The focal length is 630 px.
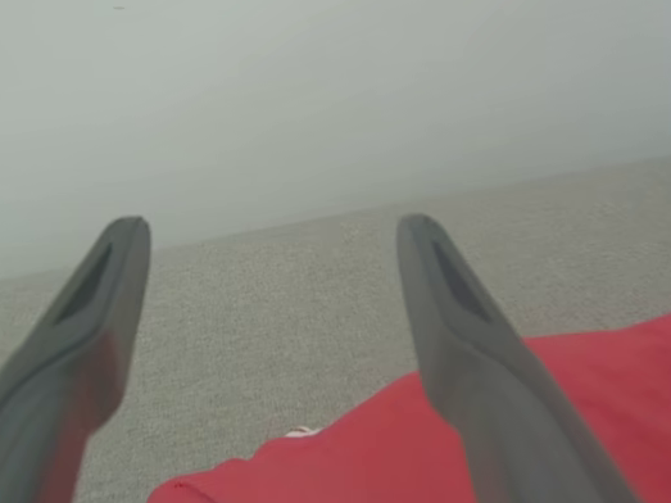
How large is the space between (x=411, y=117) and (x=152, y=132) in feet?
0.885

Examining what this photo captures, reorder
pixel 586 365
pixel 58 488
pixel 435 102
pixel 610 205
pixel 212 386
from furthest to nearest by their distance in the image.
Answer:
pixel 435 102
pixel 610 205
pixel 212 386
pixel 586 365
pixel 58 488

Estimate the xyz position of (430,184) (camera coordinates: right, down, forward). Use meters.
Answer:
(0.104, -0.076, 0.700)

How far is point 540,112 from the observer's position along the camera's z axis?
689 millimetres

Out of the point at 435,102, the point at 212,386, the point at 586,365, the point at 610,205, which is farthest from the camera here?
the point at 435,102

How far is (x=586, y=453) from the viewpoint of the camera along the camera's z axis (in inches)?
2.68

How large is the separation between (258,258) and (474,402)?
38.1 centimetres

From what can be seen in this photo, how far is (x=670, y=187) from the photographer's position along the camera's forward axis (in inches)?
18.91

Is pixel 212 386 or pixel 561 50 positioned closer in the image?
pixel 212 386

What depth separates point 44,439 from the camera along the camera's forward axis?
0.223 feet

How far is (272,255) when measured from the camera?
1.490 ft

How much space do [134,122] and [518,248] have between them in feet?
1.279

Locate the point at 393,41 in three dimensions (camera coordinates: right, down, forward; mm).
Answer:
(57, -211, 616)

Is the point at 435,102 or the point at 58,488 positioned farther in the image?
the point at 435,102

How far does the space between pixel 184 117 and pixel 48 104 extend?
13.1 cm

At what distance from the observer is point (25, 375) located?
7.2 cm

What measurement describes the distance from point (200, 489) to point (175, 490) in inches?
0.55

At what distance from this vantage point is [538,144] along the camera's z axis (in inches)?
27.87

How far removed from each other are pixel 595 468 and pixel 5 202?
2.181ft

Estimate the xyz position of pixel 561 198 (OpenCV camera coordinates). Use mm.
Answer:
(170, -41, 483)

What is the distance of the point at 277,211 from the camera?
2.232 ft

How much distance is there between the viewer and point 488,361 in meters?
0.078
